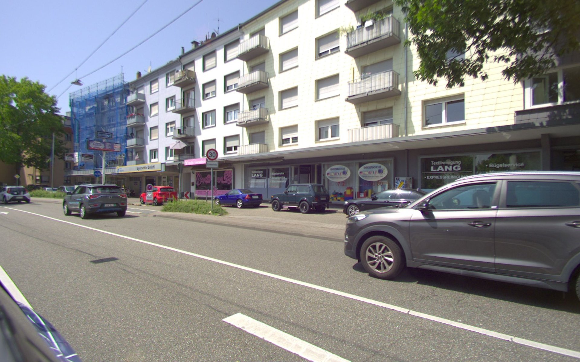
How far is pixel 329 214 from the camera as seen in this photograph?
16706 mm

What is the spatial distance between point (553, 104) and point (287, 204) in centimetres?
1251

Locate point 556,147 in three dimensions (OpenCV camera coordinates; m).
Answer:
(10.92, -1.28, 12.13)

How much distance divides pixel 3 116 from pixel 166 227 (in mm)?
52875

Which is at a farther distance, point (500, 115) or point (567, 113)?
point (500, 115)

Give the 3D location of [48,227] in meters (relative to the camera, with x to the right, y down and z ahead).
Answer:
(-9.14, 1.76, 11.61)

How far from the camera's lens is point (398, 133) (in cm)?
1664

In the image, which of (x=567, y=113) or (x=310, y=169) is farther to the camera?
(x=310, y=169)

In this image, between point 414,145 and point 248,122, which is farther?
point 248,122

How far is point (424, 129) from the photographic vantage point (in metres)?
15.8

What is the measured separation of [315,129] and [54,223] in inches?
604

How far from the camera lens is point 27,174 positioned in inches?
2254

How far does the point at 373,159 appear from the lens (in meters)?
17.7

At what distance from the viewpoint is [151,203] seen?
897 inches

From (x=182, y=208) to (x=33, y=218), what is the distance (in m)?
7.11

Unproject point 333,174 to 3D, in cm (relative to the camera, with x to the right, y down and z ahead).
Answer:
(311, -34, 1967)

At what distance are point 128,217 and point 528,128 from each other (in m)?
17.5

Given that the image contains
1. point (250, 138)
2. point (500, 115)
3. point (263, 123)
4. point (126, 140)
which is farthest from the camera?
point (126, 140)

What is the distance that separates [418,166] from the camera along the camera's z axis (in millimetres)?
16046

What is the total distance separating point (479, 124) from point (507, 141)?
52.4 inches

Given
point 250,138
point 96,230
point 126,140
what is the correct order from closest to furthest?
point 96,230
point 250,138
point 126,140

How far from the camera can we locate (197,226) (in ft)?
37.6

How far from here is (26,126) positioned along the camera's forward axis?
49.9 meters
